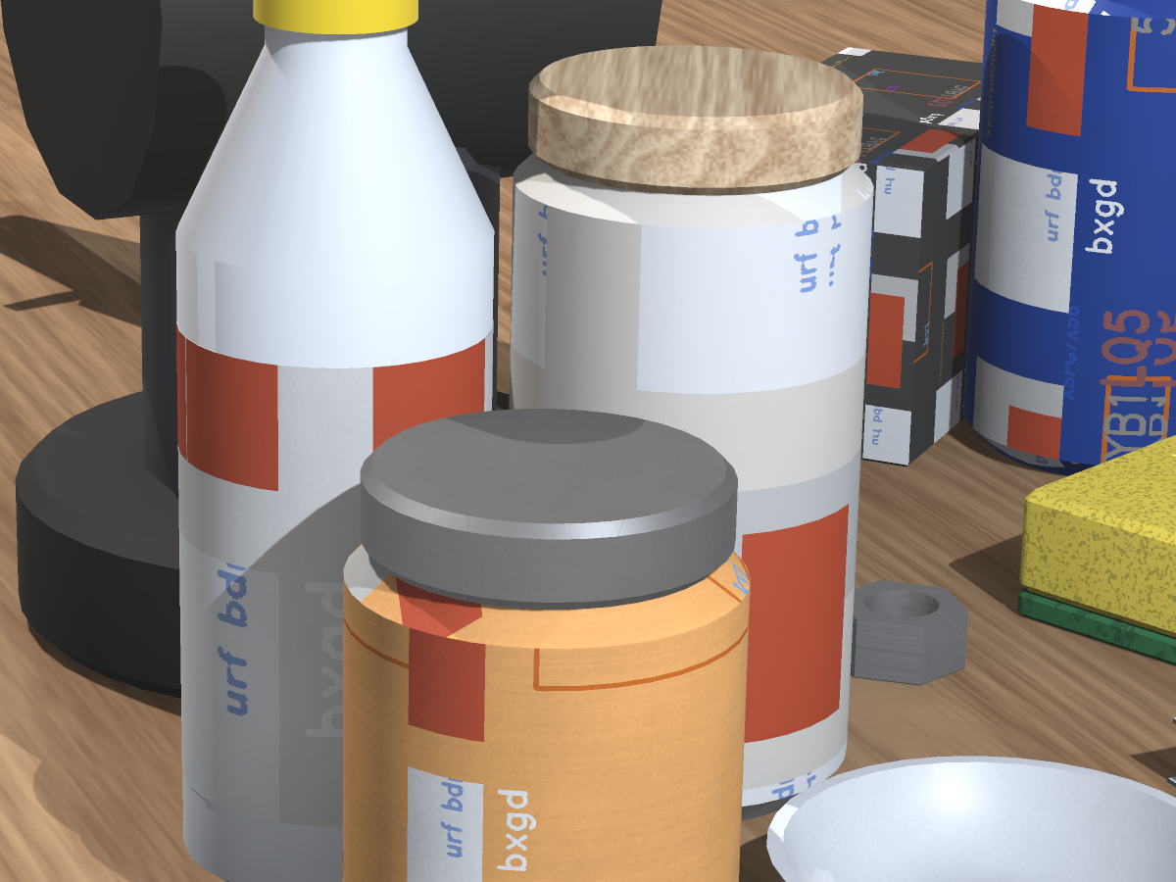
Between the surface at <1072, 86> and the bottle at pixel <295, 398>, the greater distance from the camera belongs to the surface at <1072, 86>.
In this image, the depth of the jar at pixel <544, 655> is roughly 616 mm.
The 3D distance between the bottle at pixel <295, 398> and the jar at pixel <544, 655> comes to 88 mm.
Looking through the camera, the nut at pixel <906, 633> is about 814 mm away.
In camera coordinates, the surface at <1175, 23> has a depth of 905 mm.
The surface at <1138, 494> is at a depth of 848 mm.
